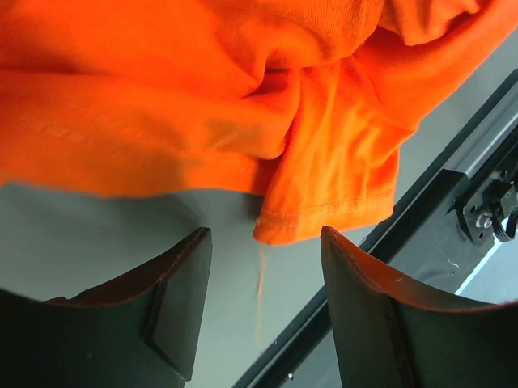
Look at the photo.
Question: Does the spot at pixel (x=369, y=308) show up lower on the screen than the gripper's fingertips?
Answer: yes

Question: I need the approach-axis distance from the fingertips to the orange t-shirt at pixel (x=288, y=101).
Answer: 21mm

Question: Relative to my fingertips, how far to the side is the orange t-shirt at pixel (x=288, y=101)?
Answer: right: 8mm

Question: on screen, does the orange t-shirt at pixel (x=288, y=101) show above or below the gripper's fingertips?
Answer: above

